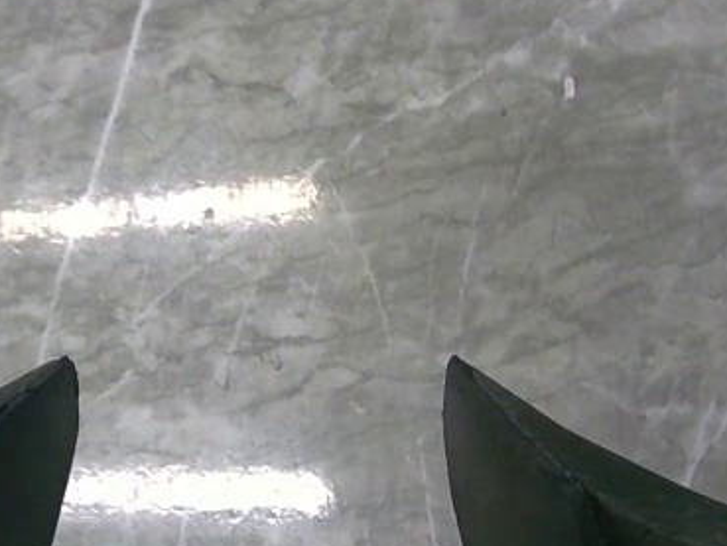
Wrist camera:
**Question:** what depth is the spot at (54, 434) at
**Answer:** 5.1 inches

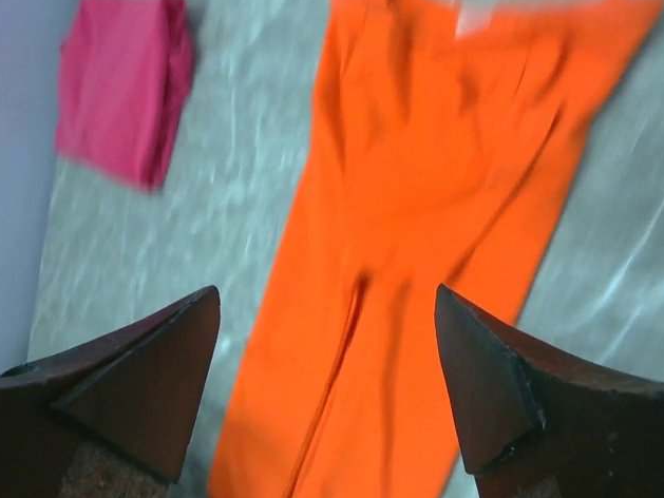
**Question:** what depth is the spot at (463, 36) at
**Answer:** 12.2 inches

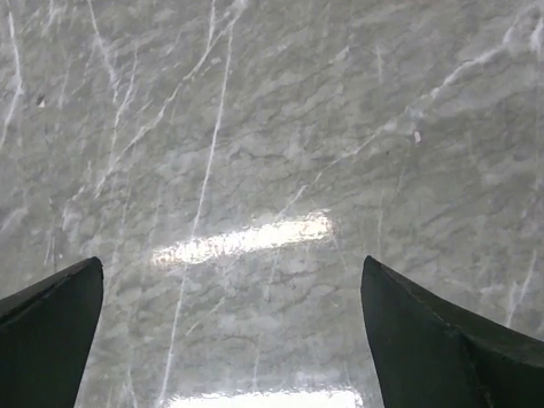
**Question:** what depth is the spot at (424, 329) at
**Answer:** 3.8 inches

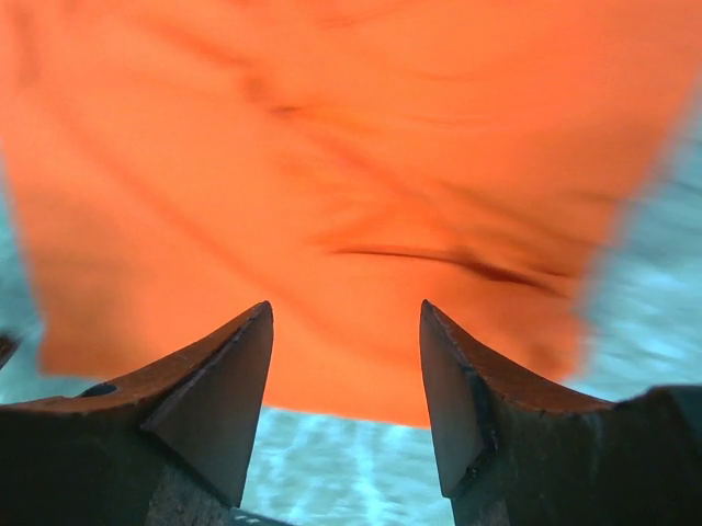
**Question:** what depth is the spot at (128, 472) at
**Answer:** 2.4 inches

